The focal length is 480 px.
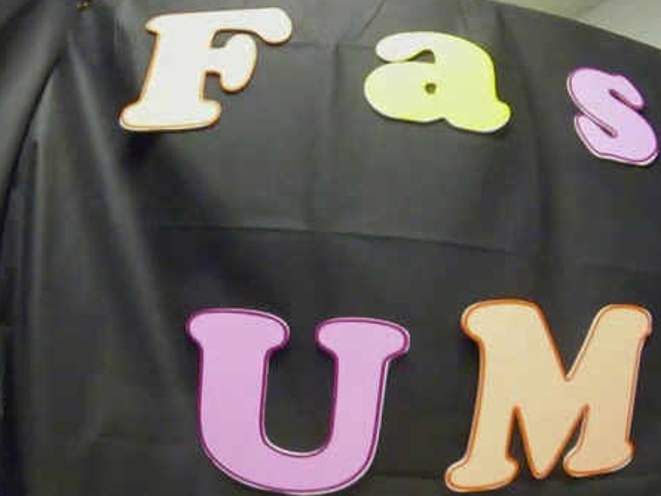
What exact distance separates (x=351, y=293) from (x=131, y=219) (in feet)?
1.119

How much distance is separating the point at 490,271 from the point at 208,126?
0.492 metres

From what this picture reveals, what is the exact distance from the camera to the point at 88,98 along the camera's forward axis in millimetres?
694

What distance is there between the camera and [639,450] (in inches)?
24.19

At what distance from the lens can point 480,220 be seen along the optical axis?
2.306 feet

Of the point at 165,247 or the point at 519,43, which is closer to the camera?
the point at 165,247

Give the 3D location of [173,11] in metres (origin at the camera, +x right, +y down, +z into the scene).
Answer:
(-0.273, -0.544, 0.794)

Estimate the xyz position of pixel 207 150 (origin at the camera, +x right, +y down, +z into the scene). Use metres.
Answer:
(-0.182, -0.174, 0.700)

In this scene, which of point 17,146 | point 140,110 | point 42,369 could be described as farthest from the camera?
point 140,110

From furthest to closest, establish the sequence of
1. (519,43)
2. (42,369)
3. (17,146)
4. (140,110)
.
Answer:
(519,43), (140,110), (17,146), (42,369)

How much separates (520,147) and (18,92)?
2.681 ft

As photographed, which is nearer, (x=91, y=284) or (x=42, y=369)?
(x=42, y=369)

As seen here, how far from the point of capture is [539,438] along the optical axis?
0.604 m

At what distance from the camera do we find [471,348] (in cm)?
64.1

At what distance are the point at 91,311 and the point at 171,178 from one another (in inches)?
10.03

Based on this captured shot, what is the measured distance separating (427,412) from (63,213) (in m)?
0.608

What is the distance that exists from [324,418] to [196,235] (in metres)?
0.344

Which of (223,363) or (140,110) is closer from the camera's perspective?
(223,363)

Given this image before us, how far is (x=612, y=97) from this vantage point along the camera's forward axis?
81.4cm

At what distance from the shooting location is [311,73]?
761 millimetres

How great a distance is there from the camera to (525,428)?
606mm

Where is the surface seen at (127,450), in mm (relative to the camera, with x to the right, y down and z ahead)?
(-269, 306, 540)

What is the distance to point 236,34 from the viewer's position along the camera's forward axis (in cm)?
78.2
